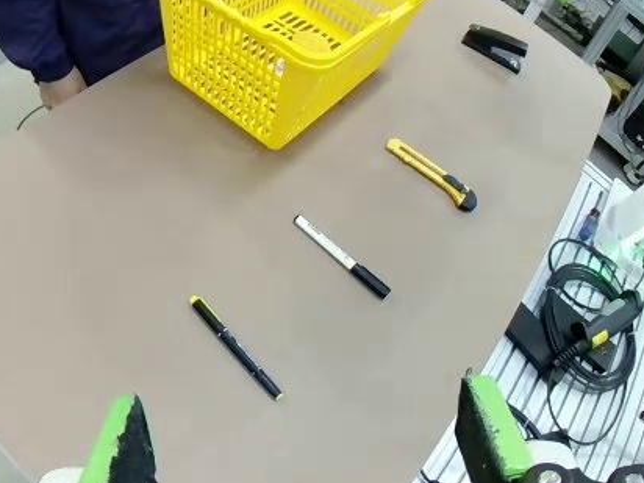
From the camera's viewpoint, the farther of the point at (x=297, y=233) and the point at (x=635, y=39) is the point at (x=635, y=39).
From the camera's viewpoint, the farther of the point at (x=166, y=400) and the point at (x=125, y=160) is the point at (x=125, y=160).
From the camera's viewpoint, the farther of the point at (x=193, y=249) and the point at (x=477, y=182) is the point at (x=477, y=182).
